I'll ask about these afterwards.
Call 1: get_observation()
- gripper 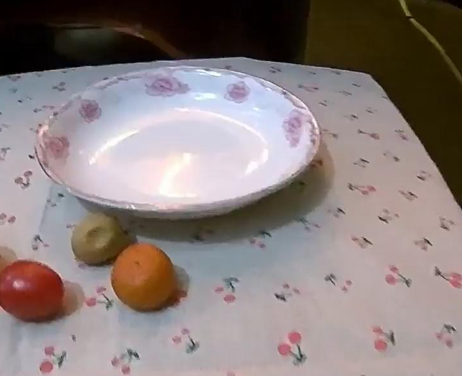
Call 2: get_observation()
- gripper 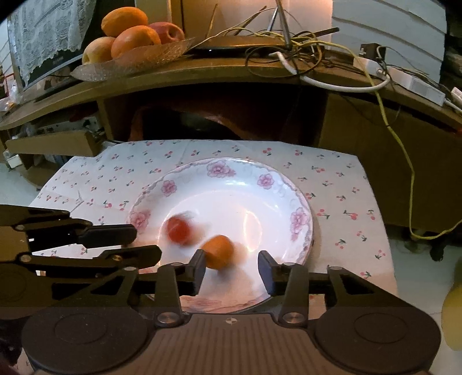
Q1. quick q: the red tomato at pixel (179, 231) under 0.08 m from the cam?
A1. no

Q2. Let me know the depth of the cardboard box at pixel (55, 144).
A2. around 0.373 m

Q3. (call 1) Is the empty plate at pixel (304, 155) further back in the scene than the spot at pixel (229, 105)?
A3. no

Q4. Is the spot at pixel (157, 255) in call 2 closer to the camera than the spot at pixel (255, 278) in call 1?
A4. yes

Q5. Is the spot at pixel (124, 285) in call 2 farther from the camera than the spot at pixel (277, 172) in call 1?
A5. no

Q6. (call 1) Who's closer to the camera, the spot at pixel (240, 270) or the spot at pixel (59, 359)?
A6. the spot at pixel (59, 359)

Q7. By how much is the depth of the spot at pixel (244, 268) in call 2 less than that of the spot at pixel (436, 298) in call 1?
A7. 0.051 m

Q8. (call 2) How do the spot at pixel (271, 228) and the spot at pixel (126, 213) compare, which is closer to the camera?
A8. the spot at pixel (271, 228)

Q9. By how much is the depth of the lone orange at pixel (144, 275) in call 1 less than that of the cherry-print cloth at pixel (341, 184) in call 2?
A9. 0.041 m

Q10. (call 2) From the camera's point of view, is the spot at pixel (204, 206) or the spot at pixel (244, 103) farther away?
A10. the spot at pixel (244, 103)

